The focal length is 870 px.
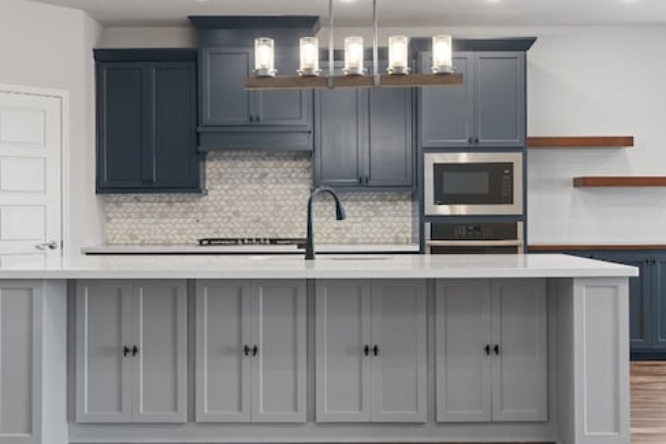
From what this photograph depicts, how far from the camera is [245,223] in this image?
6.79 m

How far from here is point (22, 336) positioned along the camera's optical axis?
12.1ft

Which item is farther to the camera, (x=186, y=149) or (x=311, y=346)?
(x=186, y=149)

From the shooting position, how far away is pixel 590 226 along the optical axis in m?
6.82

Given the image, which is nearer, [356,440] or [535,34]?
[356,440]

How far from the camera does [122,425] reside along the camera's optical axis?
402 cm

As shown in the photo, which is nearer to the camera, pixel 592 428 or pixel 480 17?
pixel 592 428

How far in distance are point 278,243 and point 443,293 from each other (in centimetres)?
275

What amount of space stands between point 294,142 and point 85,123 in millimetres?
1549

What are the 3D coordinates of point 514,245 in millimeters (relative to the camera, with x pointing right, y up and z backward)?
(1313, -168, -6244)

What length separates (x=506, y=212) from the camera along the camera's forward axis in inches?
247

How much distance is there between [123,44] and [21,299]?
3547 mm

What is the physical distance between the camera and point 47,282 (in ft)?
12.1

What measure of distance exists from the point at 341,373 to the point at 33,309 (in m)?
1.37

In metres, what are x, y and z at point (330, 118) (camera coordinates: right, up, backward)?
(-0.02, 0.77, -6.40)

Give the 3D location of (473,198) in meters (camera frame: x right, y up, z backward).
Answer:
(1.02, 0.17, -6.28)

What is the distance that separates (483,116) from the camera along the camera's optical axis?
6.31 metres

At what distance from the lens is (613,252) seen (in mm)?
6322

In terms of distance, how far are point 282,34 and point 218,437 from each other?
11.1ft

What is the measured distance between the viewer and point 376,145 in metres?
6.40

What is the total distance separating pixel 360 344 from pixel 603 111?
149 inches
